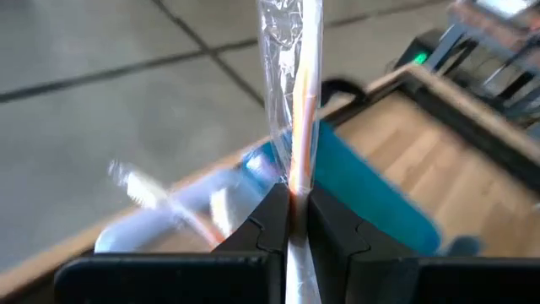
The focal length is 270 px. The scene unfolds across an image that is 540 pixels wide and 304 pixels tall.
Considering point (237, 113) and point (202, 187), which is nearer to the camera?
point (202, 187)

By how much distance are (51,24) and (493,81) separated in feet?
10.97

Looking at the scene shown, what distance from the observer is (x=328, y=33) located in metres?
2.80

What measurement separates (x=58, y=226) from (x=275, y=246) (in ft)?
4.45

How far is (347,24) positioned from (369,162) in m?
3.12

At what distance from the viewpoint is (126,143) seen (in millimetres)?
1399

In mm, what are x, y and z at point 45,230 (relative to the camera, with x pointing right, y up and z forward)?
(-886, -300, 1060)

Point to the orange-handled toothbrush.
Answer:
(297, 100)

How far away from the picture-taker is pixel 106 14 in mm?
2074

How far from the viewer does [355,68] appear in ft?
8.11

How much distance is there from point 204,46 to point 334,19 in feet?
5.55

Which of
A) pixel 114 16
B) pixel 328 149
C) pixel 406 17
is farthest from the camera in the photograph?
pixel 406 17

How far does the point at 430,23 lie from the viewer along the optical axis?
3863 mm

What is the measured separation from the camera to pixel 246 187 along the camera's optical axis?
250 millimetres

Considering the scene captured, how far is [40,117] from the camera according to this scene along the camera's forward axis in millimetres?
1369

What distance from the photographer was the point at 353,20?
126.20 inches

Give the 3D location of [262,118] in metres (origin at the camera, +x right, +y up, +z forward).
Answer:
(-0.058, 0.231, 1.769)
